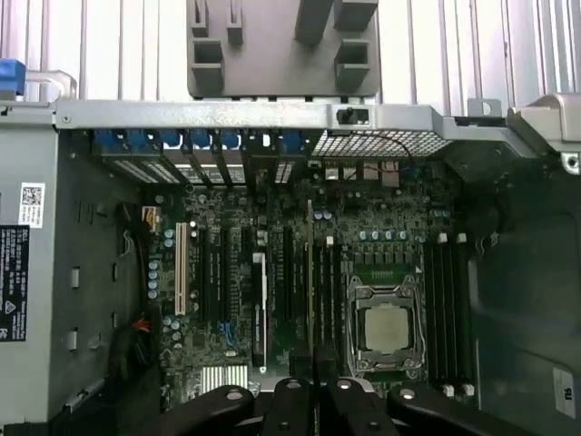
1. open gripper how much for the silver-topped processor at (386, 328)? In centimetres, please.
4.4
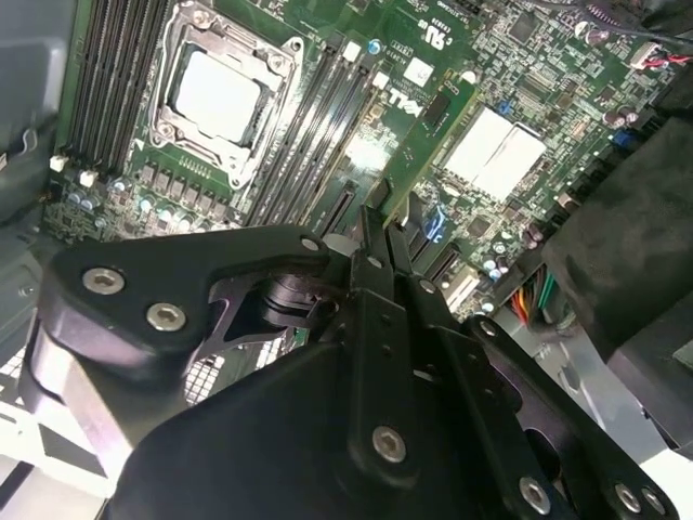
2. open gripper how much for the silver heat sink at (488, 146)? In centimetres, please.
4.5
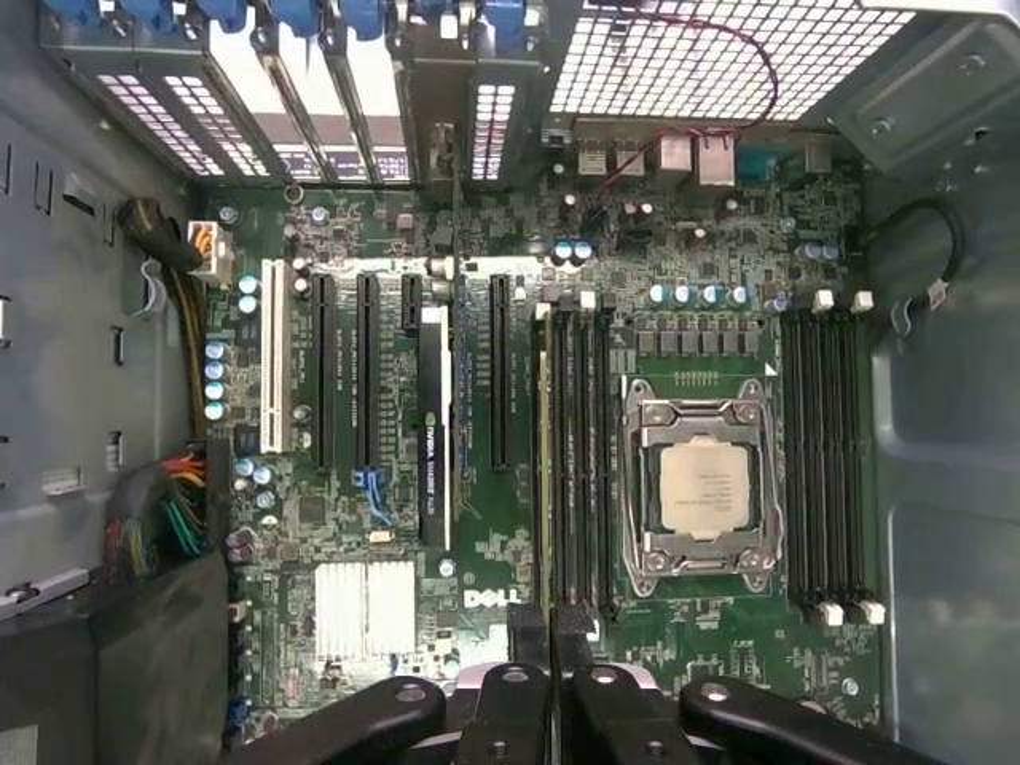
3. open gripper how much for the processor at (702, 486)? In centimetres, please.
4.4
